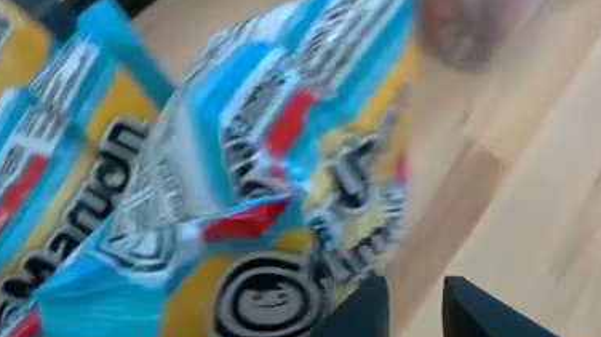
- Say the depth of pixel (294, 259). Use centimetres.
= 10.1
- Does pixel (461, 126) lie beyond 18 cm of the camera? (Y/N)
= Y
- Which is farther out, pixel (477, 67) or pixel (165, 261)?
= pixel (477, 67)
